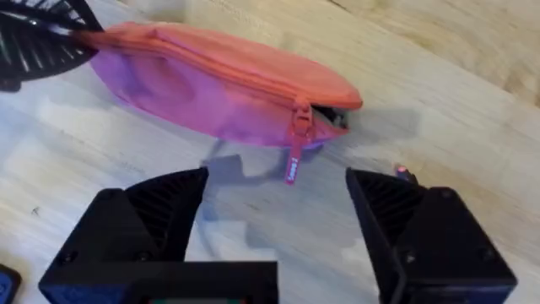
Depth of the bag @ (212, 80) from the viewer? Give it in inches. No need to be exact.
9
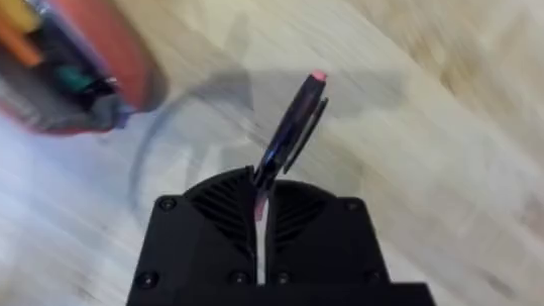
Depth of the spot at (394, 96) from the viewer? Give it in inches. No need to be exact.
13
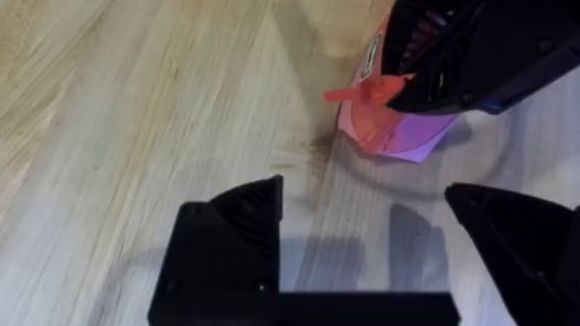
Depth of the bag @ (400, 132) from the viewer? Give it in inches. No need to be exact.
11
